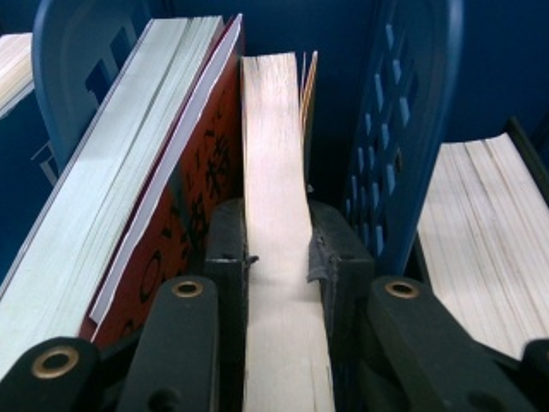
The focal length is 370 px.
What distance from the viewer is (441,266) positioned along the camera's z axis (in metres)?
0.107

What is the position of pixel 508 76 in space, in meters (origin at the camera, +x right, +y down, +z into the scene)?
(0.092, -0.052, 0.156)

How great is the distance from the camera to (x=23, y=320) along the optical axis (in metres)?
0.061

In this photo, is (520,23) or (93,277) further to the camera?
(520,23)

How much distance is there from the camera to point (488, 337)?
9.5cm

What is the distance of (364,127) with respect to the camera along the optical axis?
156 millimetres

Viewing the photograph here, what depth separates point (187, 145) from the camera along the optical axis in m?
0.092

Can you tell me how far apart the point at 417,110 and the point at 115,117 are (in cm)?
7.3

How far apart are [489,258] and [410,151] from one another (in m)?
0.045

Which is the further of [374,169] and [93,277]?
[374,169]

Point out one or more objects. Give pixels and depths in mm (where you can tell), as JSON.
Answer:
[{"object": "red-covered book", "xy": [196, 184], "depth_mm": 88}, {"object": "thin book", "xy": [273, 127]}]

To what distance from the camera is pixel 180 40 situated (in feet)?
0.382

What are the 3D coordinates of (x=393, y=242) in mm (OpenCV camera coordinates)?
(30, 9, 98)

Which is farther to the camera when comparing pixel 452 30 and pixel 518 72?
pixel 518 72

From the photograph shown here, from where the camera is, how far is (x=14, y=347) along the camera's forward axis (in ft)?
0.192

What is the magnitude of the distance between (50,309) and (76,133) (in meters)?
0.045

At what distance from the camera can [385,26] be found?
127mm

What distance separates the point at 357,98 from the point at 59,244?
138mm
